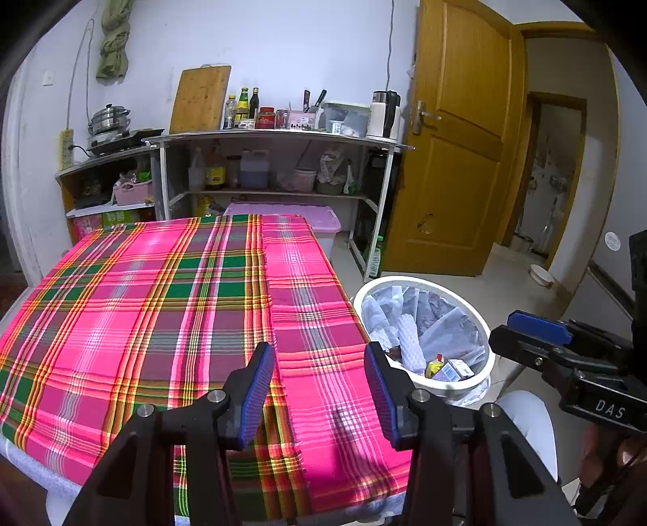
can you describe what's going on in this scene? a table with a bright pink plaid cloth takes up the left side, with a lined white bin full of trash next to it. behind them, metal shelves hold bottles, jars, containers and a cutting board, and a wooden door stands open on the right. black gripper jaws with blue tips reach in from the bottom.
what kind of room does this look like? a home kitchen
Checking: how far is the yellow-brown door at (x=457, y=142) from the spot at pixel (x=142, y=250)? 1409 millimeters
